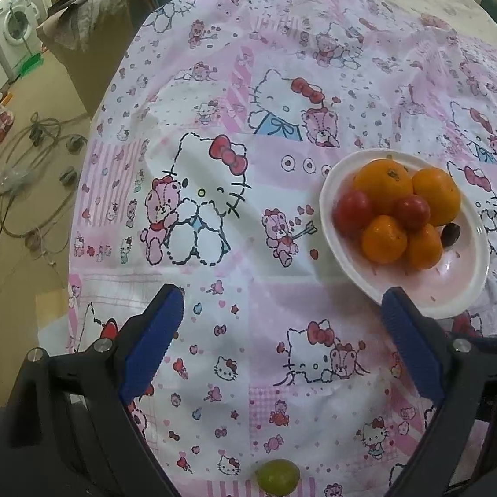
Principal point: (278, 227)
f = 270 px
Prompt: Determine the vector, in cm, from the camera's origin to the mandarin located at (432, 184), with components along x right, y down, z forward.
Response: [15.2, -3.1, 24.1]

